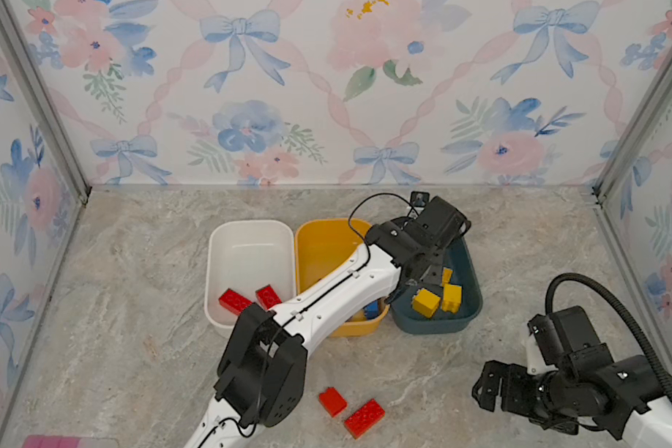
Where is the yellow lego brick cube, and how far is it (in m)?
(426, 303), 1.012 m
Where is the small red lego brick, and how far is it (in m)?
(334, 402), 0.913 m
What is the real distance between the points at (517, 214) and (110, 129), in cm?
88.8
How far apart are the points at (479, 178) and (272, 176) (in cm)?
47.4
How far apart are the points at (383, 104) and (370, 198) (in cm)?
35.3
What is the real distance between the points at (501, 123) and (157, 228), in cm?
75.7
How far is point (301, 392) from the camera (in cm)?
64.6
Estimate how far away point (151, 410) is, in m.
0.91
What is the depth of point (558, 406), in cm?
66.1
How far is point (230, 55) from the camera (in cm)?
102.0
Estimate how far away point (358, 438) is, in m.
0.88
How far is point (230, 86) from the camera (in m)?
1.07
